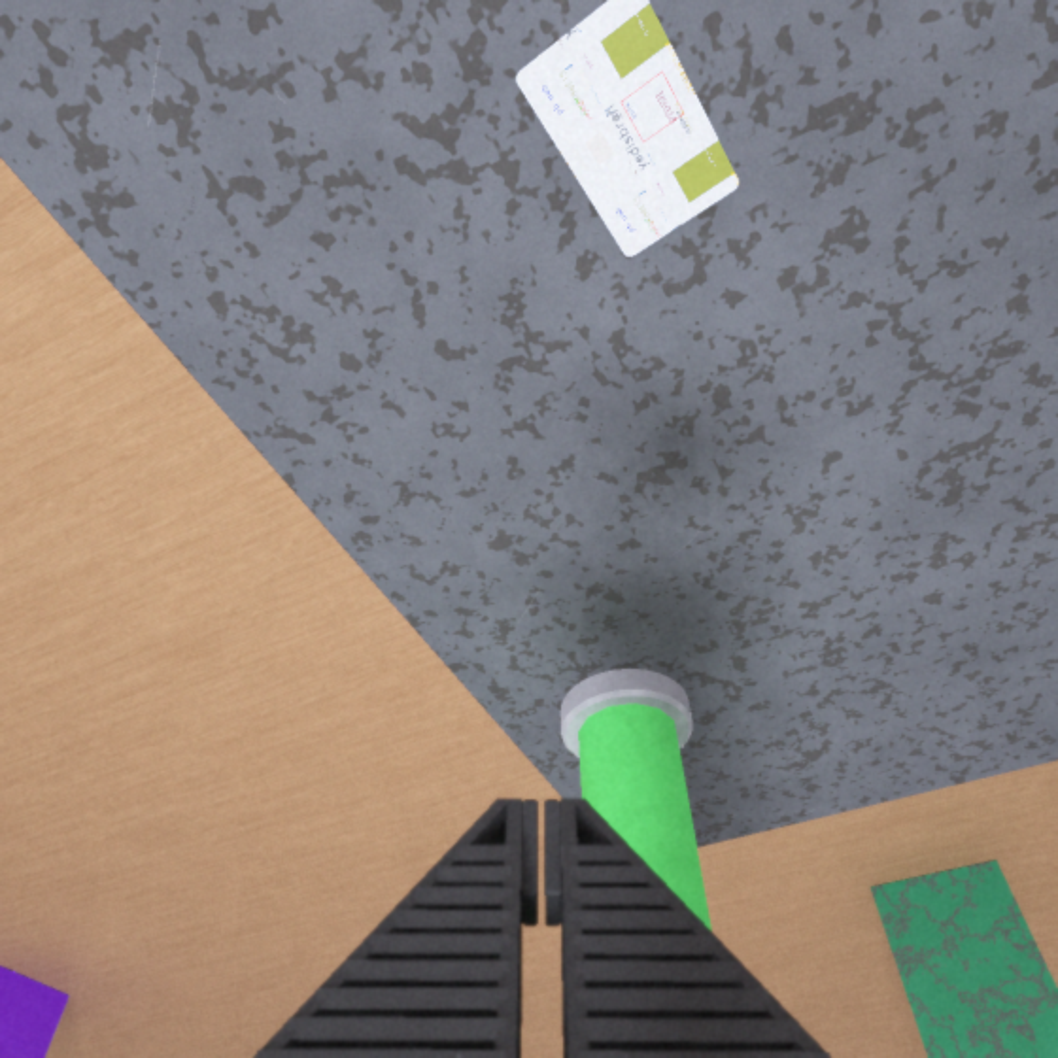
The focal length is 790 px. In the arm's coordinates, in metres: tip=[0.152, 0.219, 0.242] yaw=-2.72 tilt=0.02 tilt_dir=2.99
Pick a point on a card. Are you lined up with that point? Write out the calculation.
Card: at (628, 123)
Going straight down, the gripper lands at: (528, 205)
Offset right in the image ≈ 0.039 m
Offset up in the image ≈ 0.031 m
Image right, in the arm's axes = (cos(yaw), sin(yaw)) = (cos(-2.72), sin(-2.72)) = (-0.912, -0.409)
Image up, in the arm's axes = (-sin(yaw), cos(yaw)) = (0.409, -0.912)
Move = offset right × image right + offset up × image up = 0.039 × (-0.912, -0.409) + 0.031 × (0.409, -0.912) = (-0.023, -0.044) m
Goal = tip + move = (0.152, 0.219) + (-0.023, -0.044) = (0.129, 0.175) m
Distance to move = √((-0.023)² + (-0.044)²) = 0.050 m
Lined up (within 0.02 m)? 0.050 ≥ 0.02, so no
